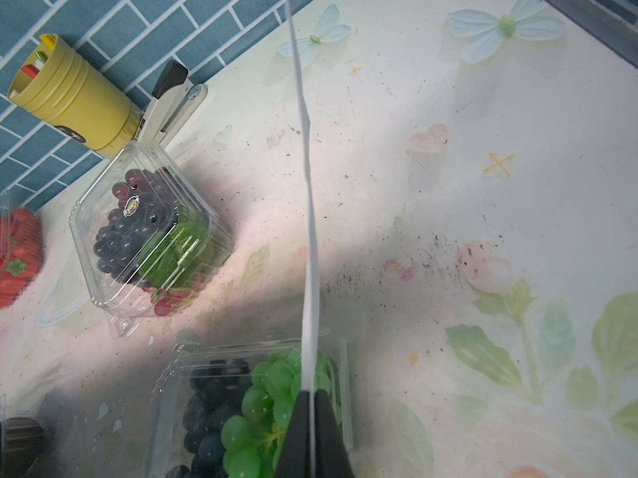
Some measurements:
What is the distance between the camera and point (371,225), in inches? Number only.
10.8

Camera-to-point (561,101) range, in inches? Number only.
9.9

Tell me how far into the scene point (183,26) sits, measured from the camera. Measure in inches. Number only.
17.7

Guess how far point (420,449) is from the lens. Measure in inches. Number only.
7.7

